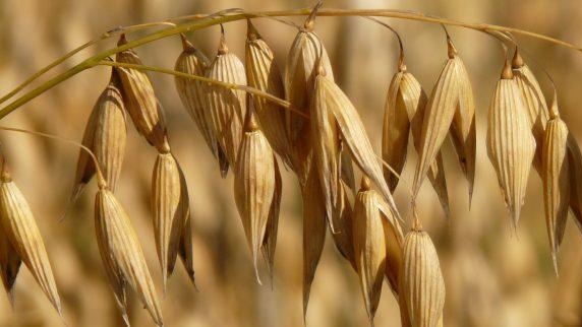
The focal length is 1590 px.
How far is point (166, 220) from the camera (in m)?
0.213
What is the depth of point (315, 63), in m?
0.206
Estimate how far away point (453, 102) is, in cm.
21.1
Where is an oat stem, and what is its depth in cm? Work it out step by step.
Position in the image: (200, 78)
Edge pixels: (99, 62), (306, 117)
Span in the image = sqrt((306 - 99)^2 + (117 - 62)^2) = 214 px
Physical span ≈ 2.6 cm
Depth = focal length * physical span / span in the image = 1590 * 2.6 / 214 = 19.3 cm
